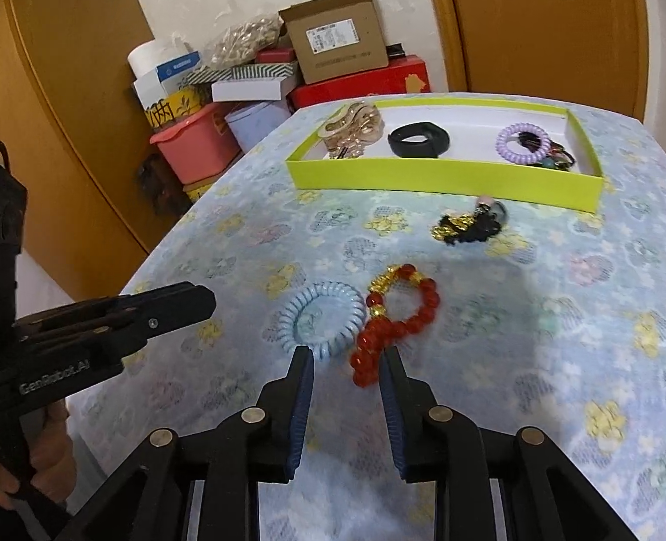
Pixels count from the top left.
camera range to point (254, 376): 17.0 centimetres.
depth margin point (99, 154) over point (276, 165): 26.4 centimetres.
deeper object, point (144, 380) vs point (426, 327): Point (144, 380).
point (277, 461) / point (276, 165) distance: 35.0 centimetres.
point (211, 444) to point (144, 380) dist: 17.3 centimetres.
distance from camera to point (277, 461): 6.3 centimetres.
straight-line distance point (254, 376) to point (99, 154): 84.7 centimetres.
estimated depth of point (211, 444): 6.6 centimetres.
